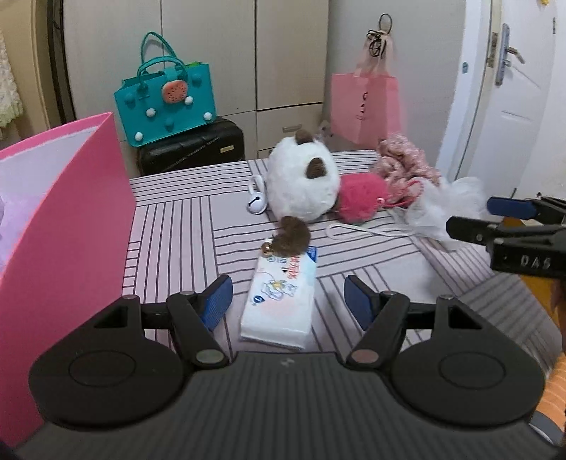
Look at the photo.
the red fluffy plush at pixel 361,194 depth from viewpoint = 24 centimetres.
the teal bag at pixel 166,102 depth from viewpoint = 67 centimetres.
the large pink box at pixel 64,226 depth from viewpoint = 10 centimetres.
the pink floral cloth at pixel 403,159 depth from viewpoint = 30 centimetres.
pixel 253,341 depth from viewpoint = 16 centimetres.
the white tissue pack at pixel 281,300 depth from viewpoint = 16 centimetres.
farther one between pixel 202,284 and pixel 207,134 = Pixel 207,134.
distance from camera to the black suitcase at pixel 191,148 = 75 centimetres.
